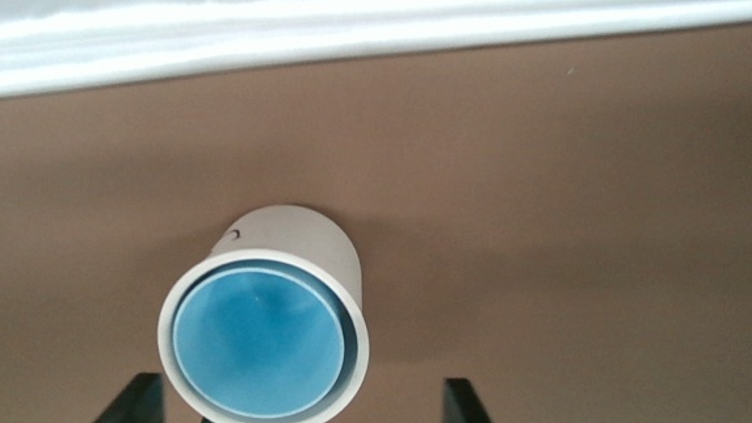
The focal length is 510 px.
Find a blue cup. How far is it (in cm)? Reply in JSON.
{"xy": [257, 334], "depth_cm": 21.9}
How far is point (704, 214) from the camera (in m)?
0.270
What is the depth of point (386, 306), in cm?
29.7
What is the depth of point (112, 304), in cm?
30.7
